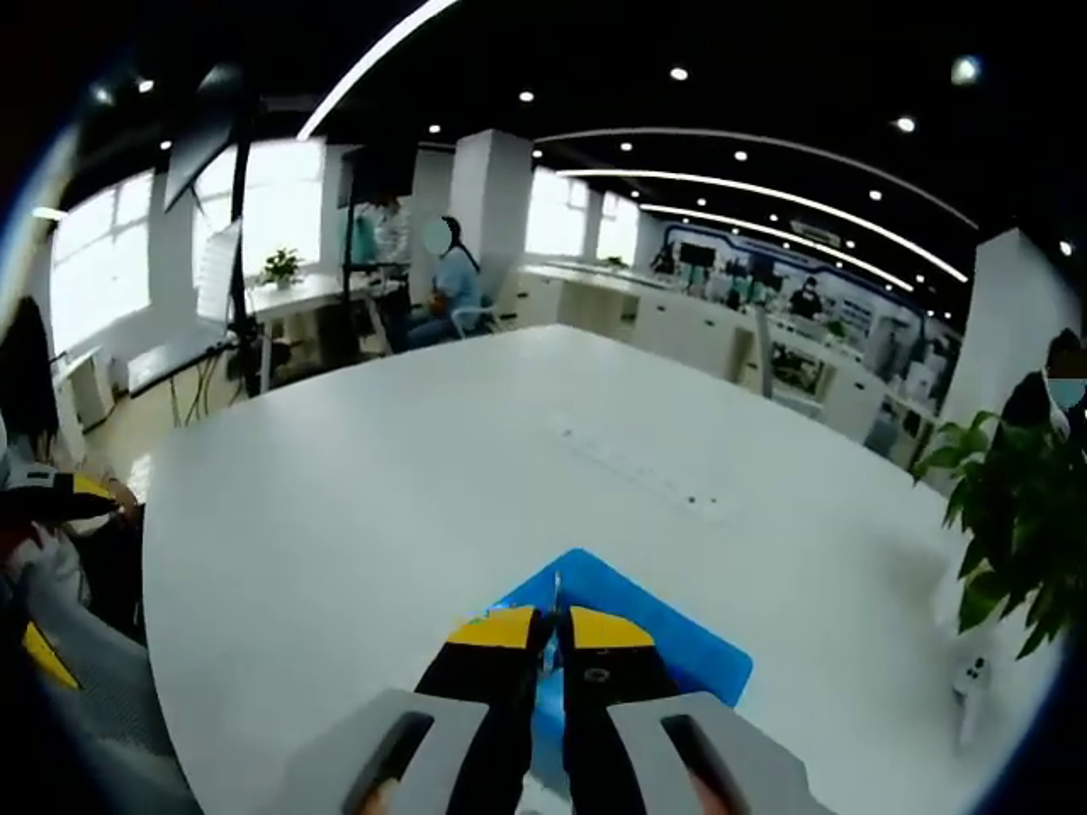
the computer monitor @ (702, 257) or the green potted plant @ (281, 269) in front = the green potted plant
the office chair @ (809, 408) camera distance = 118.1 cm
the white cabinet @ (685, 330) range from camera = 231.9 cm
